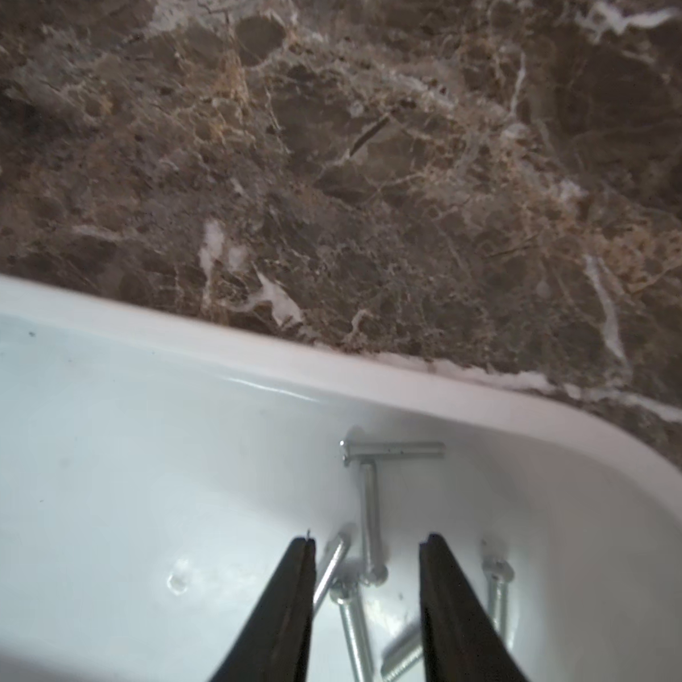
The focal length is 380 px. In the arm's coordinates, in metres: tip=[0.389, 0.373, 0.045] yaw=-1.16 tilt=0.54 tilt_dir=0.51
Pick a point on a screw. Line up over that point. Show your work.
Screw: at (495, 566)
Where the gripper would land: (367, 518)
Gap right in the picture ≈ 0.041 m
Gap up in the picture ≈ -0.014 m
Picture right, in the arm's axes = (cos(yaw), sin(yaw)) = (cos(-1.16), sin(-1.16)) = (0.399, -0.917)
Picture up, in the arm's axes = (-sin(yaw), cos(yaw)) = (0.917, 0.399)
Move = gap right × picture right + gap up × picture up = 0.041 × (0.399, -0.917) + (-0.014) × (0.917, 0.399) = (0.004, -0.043) m
New position = tip + move = (0.389, 0.373) + (0.004, -0.043) = (0.393, 0.330) m
Length of the move = √(0.004² + (-0.043)²) = 0.043 m
Already lined up (within 0.02 m)? 0.043 ≥ 0.02, so no
